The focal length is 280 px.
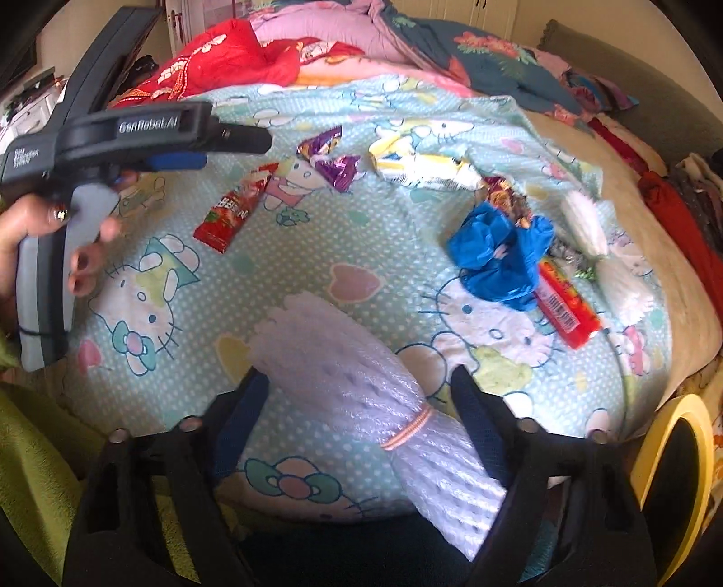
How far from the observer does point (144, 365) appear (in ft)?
0.442

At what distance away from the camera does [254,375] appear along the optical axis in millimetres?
98

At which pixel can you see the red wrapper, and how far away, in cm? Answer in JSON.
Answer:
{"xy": [235, 208], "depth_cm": 18.7}

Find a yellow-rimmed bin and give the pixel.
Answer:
(678, 452)

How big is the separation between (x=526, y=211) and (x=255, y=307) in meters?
0.224

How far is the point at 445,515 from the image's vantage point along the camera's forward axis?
83 mm

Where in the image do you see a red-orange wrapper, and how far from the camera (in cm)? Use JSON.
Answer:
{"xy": [565, 307], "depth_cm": 14.2}

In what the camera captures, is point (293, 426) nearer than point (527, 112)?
Yes

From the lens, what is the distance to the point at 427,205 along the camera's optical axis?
221mm

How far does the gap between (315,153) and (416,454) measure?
0.243 m

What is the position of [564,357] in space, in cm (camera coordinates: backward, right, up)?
(-15.0, 14.1, -4.2)

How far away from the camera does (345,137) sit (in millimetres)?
269

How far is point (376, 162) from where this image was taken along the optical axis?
8.49 inches

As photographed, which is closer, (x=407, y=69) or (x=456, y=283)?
(x=456, y=283)

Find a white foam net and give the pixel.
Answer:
(344, 361)

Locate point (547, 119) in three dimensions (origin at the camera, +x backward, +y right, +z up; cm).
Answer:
(-56.0, 56.4, 53.1)

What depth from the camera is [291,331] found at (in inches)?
4.79

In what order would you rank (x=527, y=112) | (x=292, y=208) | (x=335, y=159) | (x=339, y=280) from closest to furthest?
(x=339, y=280)
(x=292, y=208)
(x=335, y=159)
(x=527, y=112)

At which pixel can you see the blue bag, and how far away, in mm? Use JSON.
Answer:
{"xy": [497, 253], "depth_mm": 162}

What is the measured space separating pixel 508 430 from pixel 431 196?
207 mm

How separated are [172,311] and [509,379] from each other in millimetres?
215

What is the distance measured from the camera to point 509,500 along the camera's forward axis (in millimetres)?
43
